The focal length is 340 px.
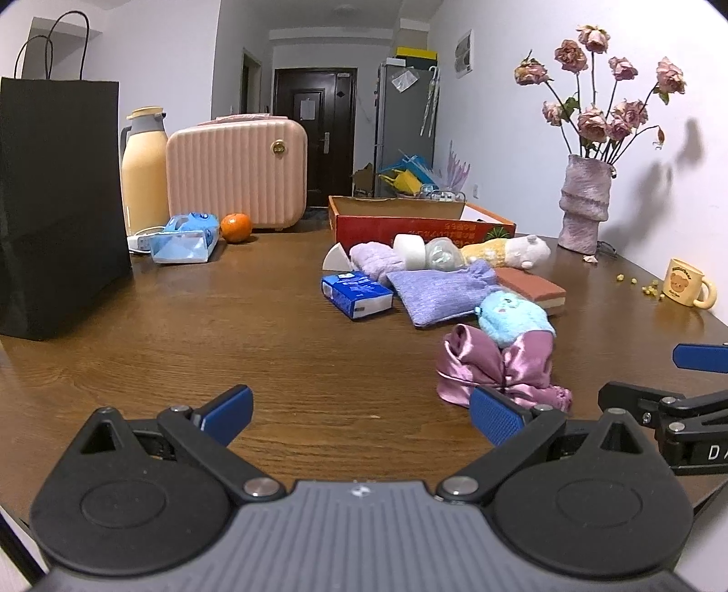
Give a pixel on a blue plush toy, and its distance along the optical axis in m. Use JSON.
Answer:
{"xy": [514, 317], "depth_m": 0.315}

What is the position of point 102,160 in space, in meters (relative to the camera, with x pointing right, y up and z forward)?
(-0.394, 0.218, 0.369)

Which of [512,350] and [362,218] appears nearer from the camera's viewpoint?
[512,350]

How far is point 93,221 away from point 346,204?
20.35 inches

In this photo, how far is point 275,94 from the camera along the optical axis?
4.152 meters

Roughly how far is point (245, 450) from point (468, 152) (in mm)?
2375

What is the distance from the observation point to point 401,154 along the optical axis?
3.011 meters

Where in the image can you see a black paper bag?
(55, 205)

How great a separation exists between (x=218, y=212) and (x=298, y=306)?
0.399m

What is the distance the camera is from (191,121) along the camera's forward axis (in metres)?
2.339

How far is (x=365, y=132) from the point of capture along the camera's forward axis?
4497 mm

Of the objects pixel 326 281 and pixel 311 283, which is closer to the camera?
pixel 326 281

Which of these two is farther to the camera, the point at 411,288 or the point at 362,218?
the point at 362,218

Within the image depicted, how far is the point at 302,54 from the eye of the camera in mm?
3878

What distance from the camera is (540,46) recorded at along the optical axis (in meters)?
1.036

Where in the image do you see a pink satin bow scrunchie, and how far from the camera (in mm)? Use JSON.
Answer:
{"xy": [496, 369], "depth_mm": 230}

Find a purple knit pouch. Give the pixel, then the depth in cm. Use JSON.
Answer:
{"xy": [442, 292], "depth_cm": 37.1}

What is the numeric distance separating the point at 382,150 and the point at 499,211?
170.4 cm

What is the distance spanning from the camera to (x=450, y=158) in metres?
2.509

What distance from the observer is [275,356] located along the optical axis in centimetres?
30.3

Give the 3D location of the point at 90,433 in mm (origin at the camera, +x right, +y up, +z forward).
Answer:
(-75, -36, 67)

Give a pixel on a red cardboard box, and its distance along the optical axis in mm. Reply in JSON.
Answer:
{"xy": [423, 226], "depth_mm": 545}

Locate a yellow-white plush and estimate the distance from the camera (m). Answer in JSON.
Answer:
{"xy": [505, 251], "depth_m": 0.464}
